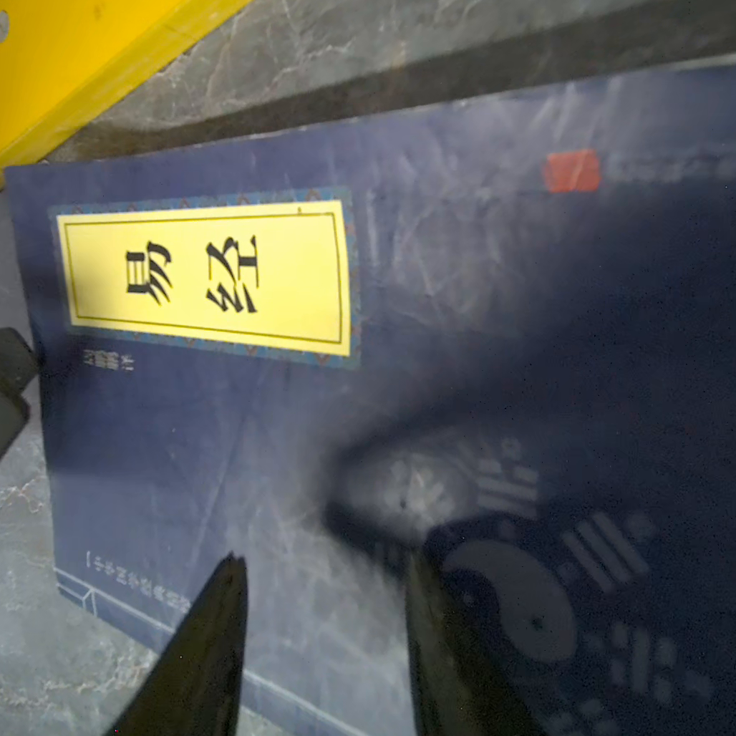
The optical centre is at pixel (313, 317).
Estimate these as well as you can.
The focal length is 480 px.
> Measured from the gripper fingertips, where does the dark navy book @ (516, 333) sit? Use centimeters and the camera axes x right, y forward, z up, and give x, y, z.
(3.2, -1.6, 4.7)
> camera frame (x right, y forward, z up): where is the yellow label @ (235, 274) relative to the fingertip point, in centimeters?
(-1.9, 1.1, 5.8)
